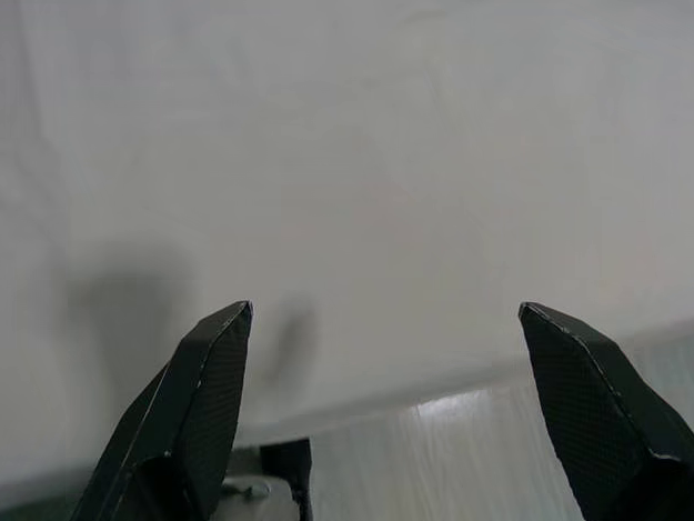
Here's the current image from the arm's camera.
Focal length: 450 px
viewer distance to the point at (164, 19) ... 29.3 centimeters
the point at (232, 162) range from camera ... 27.6 centimeters
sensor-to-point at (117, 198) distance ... 26.4 centimeters
